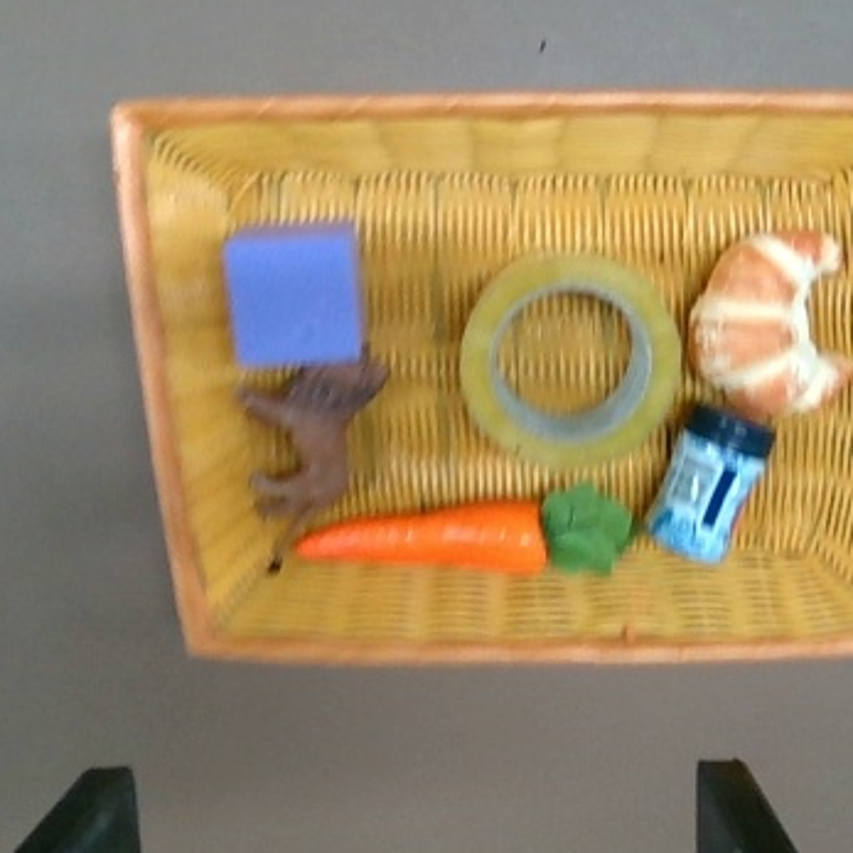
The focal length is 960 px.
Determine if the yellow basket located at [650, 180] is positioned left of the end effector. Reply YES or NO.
NO
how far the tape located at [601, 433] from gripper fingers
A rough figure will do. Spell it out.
three hundred forty millimetres
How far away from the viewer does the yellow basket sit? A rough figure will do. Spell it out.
five hundred millimetres
